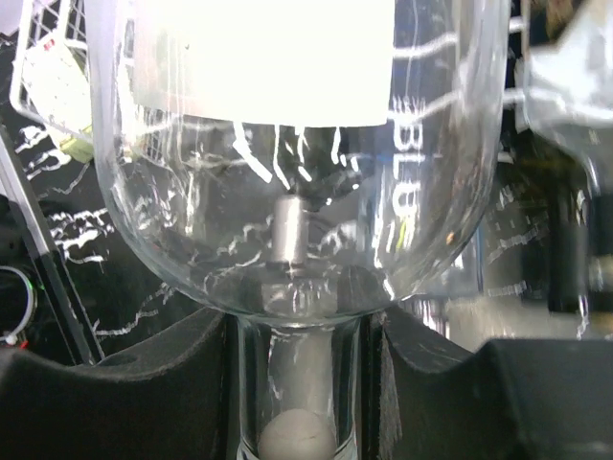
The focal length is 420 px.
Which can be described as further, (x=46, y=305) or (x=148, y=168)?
(x=46, y=305)

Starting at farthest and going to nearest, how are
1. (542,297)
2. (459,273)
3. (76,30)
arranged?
1. (76,30)
2. (542,297)
3. (459,273)

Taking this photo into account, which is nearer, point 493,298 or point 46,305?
point 493,298

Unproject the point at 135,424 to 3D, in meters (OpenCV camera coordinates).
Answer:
(-0.022, 0.025, 0.054)

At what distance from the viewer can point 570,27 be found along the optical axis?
0.16 meters

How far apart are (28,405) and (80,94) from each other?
1.332 ft

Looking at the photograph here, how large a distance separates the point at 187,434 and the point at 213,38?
0.07 m

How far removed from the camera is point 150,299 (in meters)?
0.37

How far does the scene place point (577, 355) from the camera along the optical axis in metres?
0.03

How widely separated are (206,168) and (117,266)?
1.093 feet

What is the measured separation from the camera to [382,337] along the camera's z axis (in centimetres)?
8.7

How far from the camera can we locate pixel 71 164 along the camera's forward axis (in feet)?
1.35

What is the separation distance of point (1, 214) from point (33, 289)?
2.91 inches

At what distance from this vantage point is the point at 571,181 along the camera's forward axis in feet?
0.81

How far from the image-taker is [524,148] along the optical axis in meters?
0.27

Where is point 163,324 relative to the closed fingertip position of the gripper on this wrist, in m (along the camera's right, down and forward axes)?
(-0.122, 0.061, 0.210)

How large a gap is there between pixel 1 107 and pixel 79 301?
0.752 ft

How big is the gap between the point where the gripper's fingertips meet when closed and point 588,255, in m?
0.12

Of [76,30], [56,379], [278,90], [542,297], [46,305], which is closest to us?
[56,379]

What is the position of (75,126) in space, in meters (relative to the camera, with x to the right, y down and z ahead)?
(-0.201, -0.090, 0.371)

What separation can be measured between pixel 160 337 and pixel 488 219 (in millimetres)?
274

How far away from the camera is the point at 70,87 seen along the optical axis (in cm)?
38.1

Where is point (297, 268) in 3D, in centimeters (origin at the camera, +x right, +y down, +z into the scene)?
(-0.2, 0.8, 8.9)

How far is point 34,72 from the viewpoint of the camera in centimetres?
39.2

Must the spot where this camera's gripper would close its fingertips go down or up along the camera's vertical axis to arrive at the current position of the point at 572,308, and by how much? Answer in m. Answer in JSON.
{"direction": "down", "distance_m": 0.028}

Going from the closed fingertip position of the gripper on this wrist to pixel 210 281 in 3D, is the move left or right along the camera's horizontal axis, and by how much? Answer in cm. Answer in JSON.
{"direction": "left", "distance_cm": 2.1}

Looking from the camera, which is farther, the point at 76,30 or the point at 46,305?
the point at 76,30
